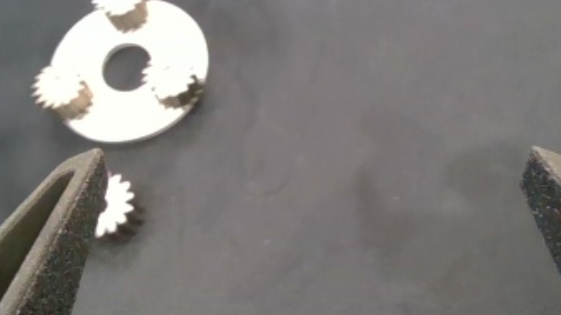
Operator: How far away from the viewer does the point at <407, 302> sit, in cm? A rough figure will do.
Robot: It's roughly 39 centimetres from the lens.
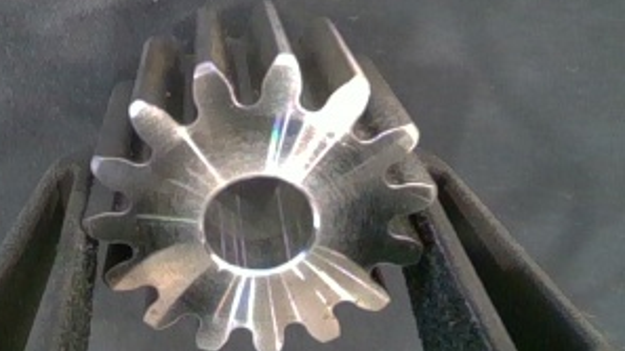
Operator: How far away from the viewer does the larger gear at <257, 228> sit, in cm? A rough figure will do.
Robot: It's roughly 11 centimetres from the lens.
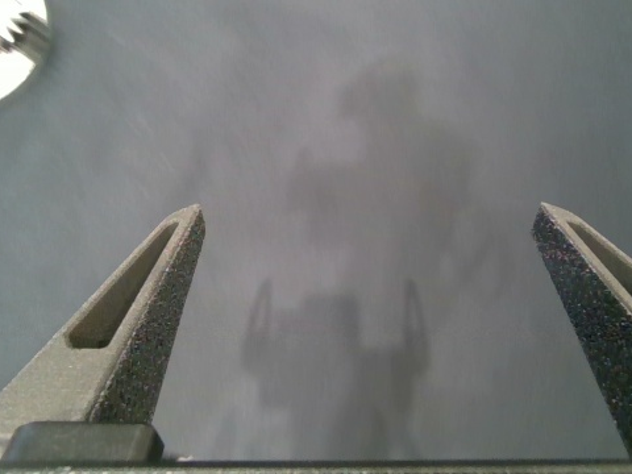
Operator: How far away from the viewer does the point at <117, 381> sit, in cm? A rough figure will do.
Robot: It's roughly 7 centimetres from the lens.
